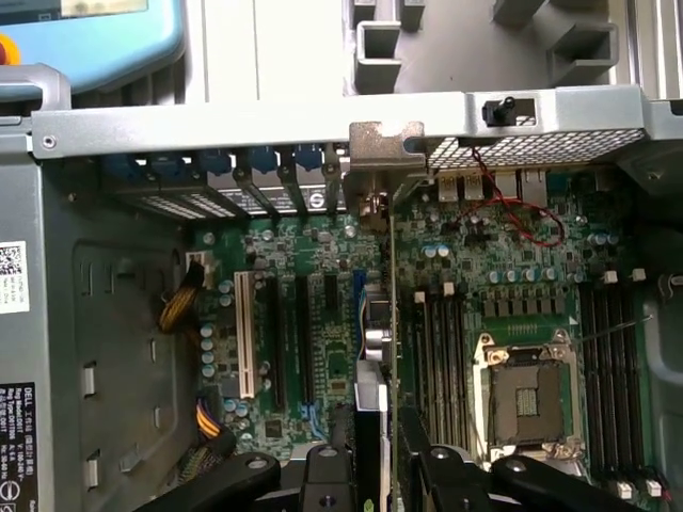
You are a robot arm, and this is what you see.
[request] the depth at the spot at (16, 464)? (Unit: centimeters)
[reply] 14.9 centimeters.
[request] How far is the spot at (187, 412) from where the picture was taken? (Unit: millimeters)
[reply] 281 millimeters.
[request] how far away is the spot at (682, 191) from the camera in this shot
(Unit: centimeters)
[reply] 24.8 centimeters.
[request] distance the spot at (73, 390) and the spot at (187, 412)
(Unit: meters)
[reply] 0.127 meters.
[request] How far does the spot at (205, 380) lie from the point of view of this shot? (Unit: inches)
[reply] 11.6 inches.
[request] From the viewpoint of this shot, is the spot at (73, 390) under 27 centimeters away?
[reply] Yes.
